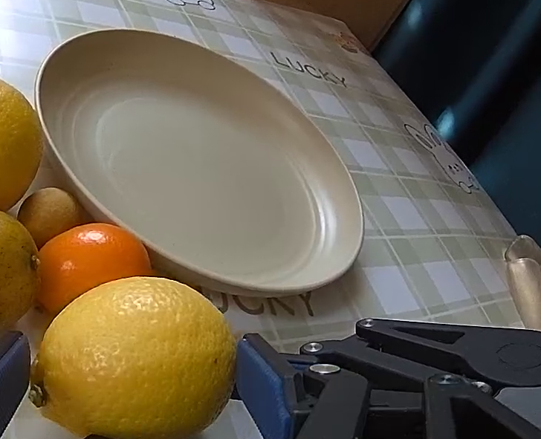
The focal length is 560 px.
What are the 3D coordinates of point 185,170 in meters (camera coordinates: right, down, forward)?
(-0.046, -0.026, 0.296)

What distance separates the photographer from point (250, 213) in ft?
0.99

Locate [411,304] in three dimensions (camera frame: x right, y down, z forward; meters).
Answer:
(0.090, 0.053, 0.342)

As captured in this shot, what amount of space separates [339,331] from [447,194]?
0.24 meters

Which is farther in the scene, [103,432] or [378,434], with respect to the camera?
[103,432]

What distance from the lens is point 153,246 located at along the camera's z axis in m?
0.22

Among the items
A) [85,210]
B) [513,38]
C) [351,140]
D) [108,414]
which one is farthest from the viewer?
[513,38]

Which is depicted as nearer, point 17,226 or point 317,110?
point 17,226

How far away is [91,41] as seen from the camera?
0.29 meters

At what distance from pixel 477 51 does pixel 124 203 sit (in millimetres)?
569

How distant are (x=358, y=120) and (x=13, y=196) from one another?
35.0 cm

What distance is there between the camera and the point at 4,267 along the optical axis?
6.28 inches

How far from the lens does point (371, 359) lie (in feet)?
0.59

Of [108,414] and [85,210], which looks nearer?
[108,414]

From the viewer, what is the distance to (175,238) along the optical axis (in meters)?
0.26

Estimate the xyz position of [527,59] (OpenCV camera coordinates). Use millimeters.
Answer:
(325, -188, 612)

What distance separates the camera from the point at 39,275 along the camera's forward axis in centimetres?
17.6

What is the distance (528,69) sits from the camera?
615mm

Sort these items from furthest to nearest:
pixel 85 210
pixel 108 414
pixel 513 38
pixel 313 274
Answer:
pixel 513 38 > pixel 313 274 > pixel 85 210 > pixel 108 414

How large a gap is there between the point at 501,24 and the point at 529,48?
0.166ft

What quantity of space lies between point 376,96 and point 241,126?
9.77 inches

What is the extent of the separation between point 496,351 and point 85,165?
0.20m

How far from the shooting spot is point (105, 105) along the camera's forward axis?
0.29 metres
